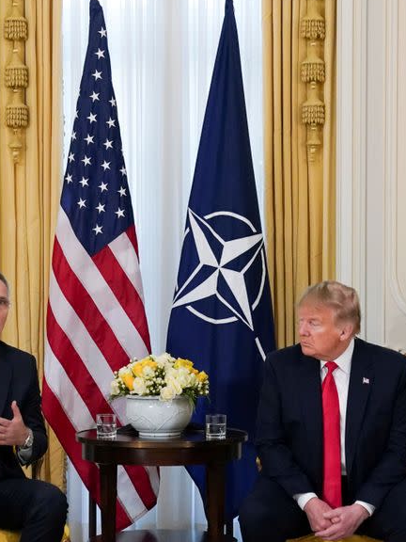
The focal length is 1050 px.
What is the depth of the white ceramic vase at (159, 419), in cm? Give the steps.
Opposite edges: (125, 415), (191, 417)
Actual size ≈ 27.4 cm
Apparent size = sqrt((191 - 125)^2 + (417 - 415)^2) = 66 px
Depth = focal length * actual size / apparent size = 1050 * 27.4 / 66 = 435.9 cm
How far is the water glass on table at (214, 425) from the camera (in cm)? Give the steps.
Opposite edges: (215, 413), (215, 439)
Actual size ≈ 10.6 cm
Apparent size = 439 - 413 = 26 px
Depth = focal length * actual size / apparent size = 1050 * 10.6 / 26 = 428.1 cm
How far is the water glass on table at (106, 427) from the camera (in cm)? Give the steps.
Opposite edges: (106, 413), (106, 438)
Actual size ≈ 10.6 cm
Apparent size = 438 - 413 = 25 px
Depth = focal length * actual size / apparent size = 1050 * 10.6 / 25 = 445.2 cm
